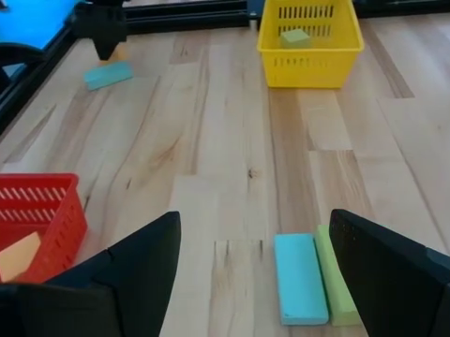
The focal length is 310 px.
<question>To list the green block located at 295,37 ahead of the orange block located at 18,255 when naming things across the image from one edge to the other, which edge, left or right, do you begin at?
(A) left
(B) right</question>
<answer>B</answer>
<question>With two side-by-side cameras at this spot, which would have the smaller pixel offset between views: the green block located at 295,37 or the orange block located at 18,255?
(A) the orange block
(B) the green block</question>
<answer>B</answer>
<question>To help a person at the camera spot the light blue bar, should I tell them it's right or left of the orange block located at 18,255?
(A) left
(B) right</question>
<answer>B</answer>
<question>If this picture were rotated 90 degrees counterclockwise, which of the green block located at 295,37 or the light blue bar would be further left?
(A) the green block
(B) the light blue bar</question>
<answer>A</answer>
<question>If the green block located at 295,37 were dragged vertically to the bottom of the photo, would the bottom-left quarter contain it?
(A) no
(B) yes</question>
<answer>A</answer>
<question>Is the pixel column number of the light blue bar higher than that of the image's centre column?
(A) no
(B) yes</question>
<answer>B</answer>
